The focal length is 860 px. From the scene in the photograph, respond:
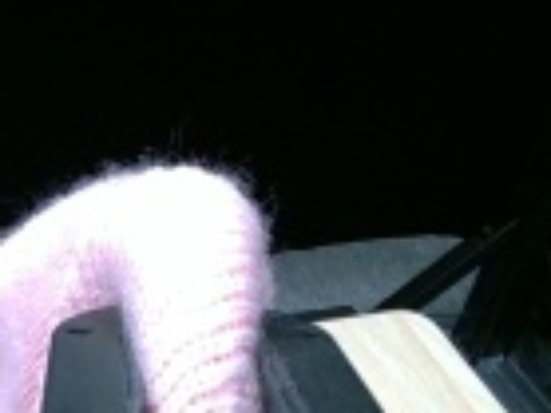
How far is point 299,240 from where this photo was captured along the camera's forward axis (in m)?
1.535

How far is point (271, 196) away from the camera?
1.450m

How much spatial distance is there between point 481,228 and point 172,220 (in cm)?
162.1

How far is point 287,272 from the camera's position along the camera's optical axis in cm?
165.3

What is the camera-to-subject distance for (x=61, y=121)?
120.1 cm

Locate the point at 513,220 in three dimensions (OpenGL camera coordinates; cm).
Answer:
(38.8, -2.9, -156.6)

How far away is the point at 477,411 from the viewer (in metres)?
0.646

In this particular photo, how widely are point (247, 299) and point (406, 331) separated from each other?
61.9 cm

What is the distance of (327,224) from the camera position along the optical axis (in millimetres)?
1539

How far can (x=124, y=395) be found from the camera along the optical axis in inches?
3.16

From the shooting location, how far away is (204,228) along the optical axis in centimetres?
10.7

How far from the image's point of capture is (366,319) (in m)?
0.707

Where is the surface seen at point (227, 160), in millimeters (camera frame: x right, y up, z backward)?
(-78, 69, -1369)

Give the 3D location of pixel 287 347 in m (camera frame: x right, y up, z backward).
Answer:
(0.001, -0.015, -0.094)
